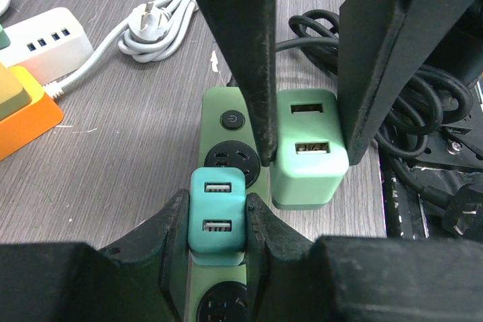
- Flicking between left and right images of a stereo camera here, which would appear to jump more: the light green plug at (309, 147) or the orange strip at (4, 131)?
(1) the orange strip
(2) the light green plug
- 2
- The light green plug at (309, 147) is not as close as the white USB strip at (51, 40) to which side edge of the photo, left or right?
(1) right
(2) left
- 2
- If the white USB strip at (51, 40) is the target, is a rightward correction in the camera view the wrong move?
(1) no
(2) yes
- 2
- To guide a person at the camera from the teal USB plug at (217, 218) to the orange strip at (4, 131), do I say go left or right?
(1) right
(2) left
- 2
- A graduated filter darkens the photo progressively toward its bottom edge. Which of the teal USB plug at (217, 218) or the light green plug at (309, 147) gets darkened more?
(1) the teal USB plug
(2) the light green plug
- 1
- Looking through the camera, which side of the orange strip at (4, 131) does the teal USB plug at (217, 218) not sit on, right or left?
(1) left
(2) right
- 1
